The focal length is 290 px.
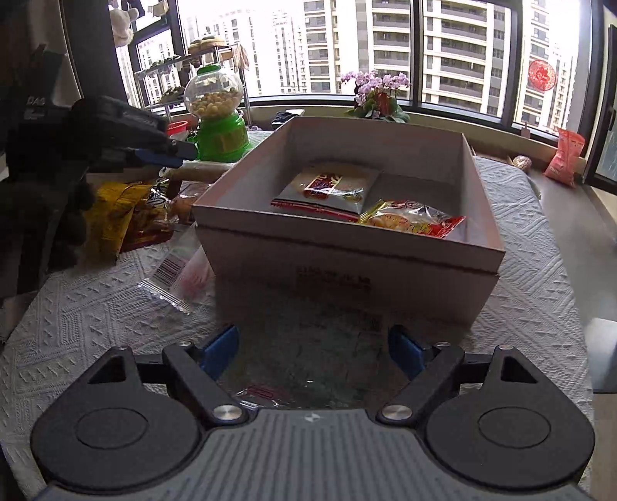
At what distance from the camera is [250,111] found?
2036mm

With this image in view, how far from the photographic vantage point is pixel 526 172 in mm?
1490

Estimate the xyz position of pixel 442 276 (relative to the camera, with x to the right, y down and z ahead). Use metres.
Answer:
(0.078, 0.010, 0.162)

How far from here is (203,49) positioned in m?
1.48

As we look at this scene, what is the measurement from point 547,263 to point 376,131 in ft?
0.81

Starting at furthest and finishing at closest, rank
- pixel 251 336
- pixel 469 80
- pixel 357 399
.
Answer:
pixel 469 80 > pixel 251 336 > pixel 357 399

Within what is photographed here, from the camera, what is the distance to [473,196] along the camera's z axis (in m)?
0.22

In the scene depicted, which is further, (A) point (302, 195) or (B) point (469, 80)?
(B) point (469, 80)

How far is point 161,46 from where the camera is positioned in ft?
6.04

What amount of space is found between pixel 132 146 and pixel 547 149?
7.629 ft

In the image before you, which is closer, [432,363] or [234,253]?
[432,363]

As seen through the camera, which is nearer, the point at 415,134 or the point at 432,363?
the point at 432,363

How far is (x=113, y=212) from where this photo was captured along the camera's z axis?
0.27 metres

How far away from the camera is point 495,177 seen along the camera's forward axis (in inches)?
13.15

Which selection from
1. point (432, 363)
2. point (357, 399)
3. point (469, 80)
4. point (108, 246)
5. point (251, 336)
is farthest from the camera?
point (469, 80)

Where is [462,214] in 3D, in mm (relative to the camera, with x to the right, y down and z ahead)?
(147, -45, 255)

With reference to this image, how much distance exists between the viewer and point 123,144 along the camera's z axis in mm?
173

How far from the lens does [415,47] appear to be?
1.45 metres

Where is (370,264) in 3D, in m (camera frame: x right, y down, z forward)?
(0.035, 0.003, 0.175)

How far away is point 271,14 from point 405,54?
1.07m

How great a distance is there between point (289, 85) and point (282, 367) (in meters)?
2.35

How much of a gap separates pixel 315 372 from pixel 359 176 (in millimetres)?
223

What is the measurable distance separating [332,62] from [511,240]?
2.12 metres
